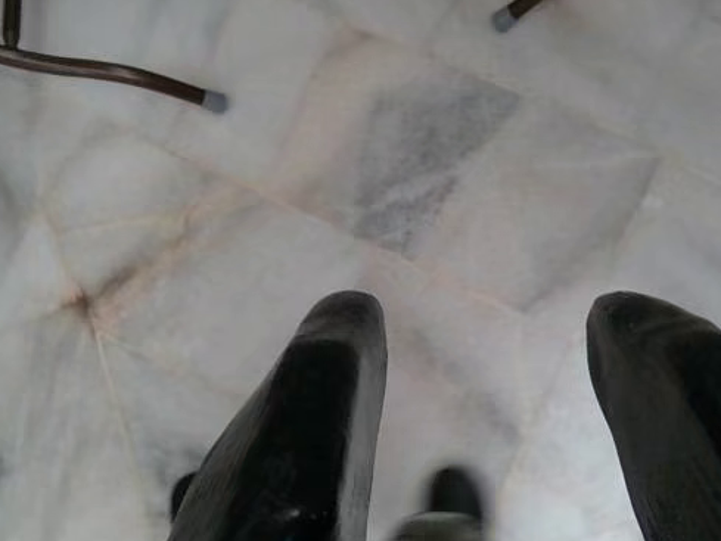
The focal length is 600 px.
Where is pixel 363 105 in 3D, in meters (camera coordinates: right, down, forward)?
(0.005, -0.208, 0.751)

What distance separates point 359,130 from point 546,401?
39.3 centimetres

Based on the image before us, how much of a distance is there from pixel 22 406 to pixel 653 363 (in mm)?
817

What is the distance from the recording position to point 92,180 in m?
0.800

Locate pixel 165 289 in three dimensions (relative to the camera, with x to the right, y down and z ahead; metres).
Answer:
(-0.236, 0.024, 0.740)

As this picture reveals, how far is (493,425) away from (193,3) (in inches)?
27.36

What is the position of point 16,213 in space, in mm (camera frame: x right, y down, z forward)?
(-451, -76, 812)

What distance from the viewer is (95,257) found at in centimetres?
76.8

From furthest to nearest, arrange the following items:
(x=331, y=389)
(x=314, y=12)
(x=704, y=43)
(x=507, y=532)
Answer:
(x=314, y=12), (x=704, y=43), (x=507, y=532), (x=331, y=389)

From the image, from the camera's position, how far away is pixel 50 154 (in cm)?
82.7

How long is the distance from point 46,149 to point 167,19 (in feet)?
0.799

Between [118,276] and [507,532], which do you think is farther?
[118,276]

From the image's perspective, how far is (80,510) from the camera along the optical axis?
27.65 inches

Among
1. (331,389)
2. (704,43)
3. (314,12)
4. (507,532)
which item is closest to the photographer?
(331,389)

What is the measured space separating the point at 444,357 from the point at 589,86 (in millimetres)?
375

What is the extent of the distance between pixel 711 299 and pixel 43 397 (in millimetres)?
787

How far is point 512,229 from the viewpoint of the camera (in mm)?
685

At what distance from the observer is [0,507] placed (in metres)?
0.721

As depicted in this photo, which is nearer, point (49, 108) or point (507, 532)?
point (507, 532)

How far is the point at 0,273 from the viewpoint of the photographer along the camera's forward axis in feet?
2.595

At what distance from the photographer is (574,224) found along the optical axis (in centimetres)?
67.4

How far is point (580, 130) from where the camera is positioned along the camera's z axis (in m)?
0.697

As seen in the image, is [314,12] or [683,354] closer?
[683,354]
